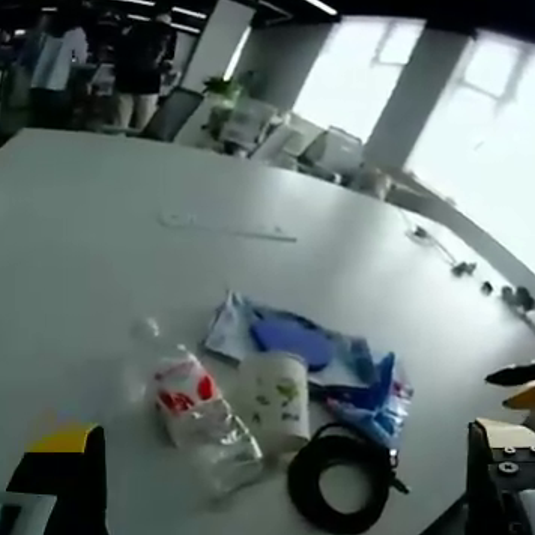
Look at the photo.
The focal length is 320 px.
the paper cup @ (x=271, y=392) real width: 6.2 centimeters.
